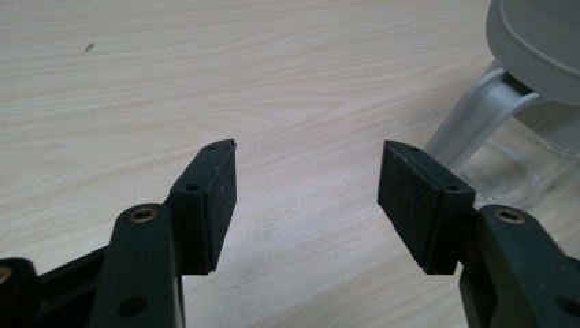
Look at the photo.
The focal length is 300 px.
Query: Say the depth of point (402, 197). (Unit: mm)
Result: Approximately 99 millimetres.
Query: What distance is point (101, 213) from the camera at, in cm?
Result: Approximately 17.0 centimetres.
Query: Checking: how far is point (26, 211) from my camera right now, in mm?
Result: Approximately 165 millimetres.
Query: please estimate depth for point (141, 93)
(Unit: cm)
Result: Approximately 23.8 centimetres.
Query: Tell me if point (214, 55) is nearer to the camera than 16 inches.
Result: Yes.
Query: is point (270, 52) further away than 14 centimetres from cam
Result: Yes.
